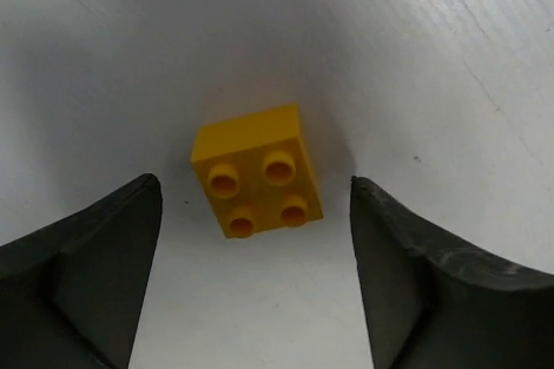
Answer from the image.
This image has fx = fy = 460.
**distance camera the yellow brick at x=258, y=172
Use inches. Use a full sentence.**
From the lens, the yellow brick at x=258, y=172 is about 5.2 inches away.

